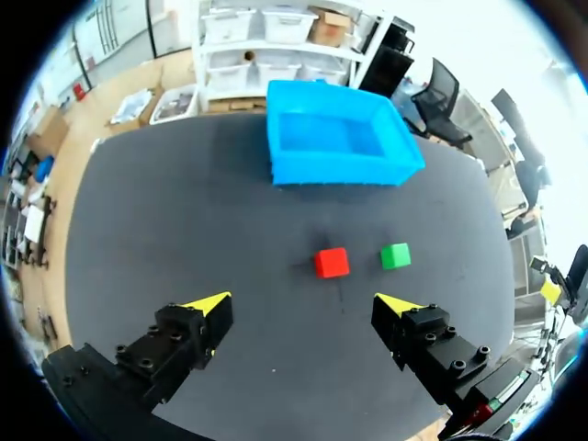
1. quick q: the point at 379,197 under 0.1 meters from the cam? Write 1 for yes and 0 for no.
0
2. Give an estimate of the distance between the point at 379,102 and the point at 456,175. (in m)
0.295 meters
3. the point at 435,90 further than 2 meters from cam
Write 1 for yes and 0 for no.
0
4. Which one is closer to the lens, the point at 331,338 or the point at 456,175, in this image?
the point at 331,338
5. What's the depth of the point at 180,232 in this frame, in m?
0.214 meters
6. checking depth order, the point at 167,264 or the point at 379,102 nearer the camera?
the point at 167,264
